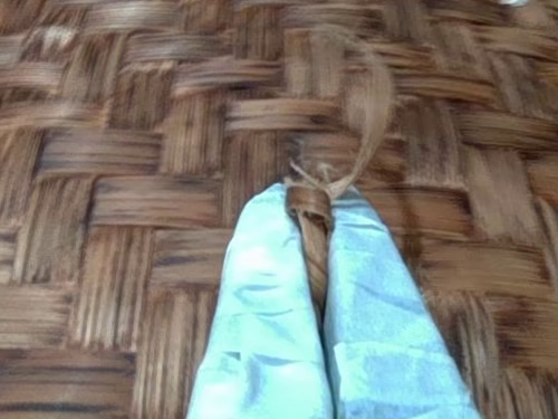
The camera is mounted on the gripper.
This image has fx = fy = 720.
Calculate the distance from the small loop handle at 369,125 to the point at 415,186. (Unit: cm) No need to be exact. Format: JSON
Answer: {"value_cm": 2}
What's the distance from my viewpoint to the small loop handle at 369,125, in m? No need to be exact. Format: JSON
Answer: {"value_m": 0.17}
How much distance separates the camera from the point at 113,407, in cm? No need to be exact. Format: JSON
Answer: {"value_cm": 13}
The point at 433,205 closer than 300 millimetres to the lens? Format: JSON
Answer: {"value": true}
